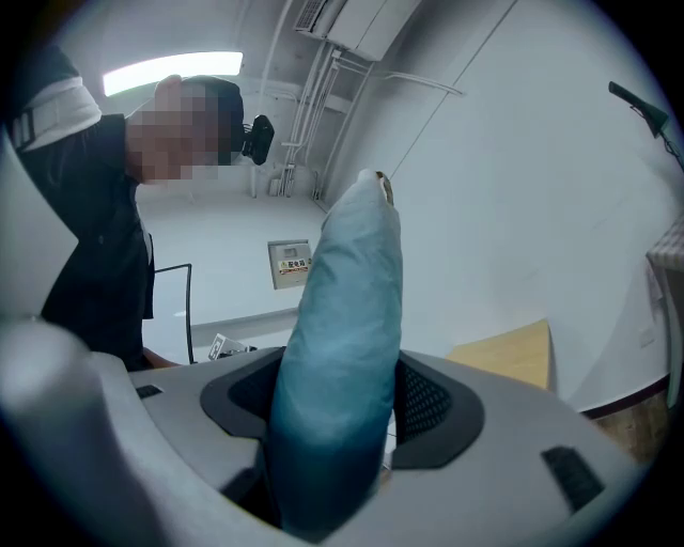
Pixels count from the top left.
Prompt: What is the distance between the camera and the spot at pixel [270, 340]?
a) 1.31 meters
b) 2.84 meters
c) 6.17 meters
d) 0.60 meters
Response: a)

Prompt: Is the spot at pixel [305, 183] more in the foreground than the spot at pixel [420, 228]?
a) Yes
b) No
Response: b)

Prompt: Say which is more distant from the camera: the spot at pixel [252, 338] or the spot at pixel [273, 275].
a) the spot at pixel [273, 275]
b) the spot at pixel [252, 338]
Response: a)

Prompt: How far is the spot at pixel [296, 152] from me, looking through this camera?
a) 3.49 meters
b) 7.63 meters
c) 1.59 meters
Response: c)

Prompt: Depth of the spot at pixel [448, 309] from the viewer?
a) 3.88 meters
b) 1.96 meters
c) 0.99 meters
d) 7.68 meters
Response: c)

